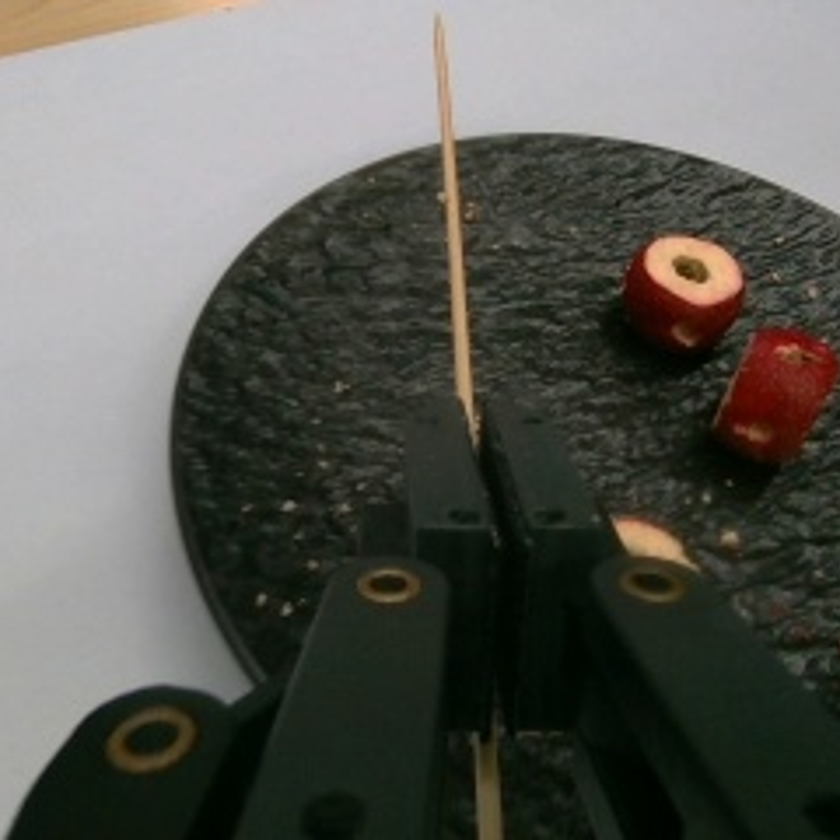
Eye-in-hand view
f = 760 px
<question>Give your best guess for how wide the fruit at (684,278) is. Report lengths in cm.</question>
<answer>2.9 cm</answer>
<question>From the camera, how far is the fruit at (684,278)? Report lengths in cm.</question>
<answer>19.5 cm</answer>
